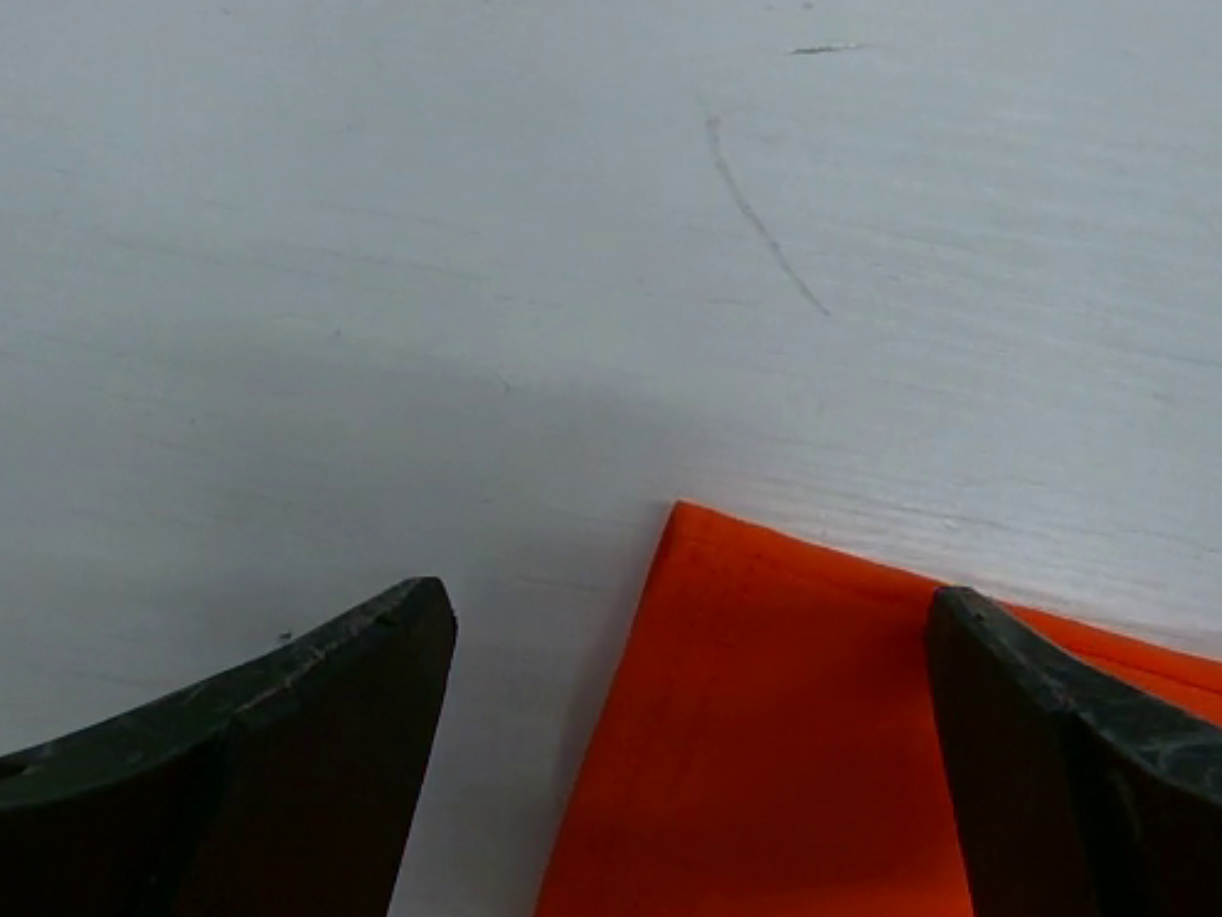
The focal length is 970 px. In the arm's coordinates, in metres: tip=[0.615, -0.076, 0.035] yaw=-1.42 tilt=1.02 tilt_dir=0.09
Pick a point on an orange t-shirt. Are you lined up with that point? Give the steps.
Orange t-shirt: at (762, 886)
Spot straight below the gripper: (679, 607)
Offset right in the picture ≈ 0.014 m
Offset up in the picture ≈ -0.046 m
Picture right, in the arm's axes = (cos(yaw), sin(yaw)) = (cos(-1.42), sin(-1.42)) = (0.150, -0.989)
Picture up, in the arm's axes = (-sin(yaw), cos(yaw)) = (0.989, 0.150)
Move = offset right * picture right + offset up * picture up = 0.014 * (0.150, -0.989) + (-0.046) * (0.989, 0.150) = (-0.043, -0.021) m
New position = tip + move = (0.615, -0.076) + (-0.043, -0.021) = (0.572, -0.097) m
Distance to move = sqrt((-0.043)^2 + (-0.021)^2) = 0.048 m
Lined up (within 0.02 m)? 0.048 >= 0.02, so no
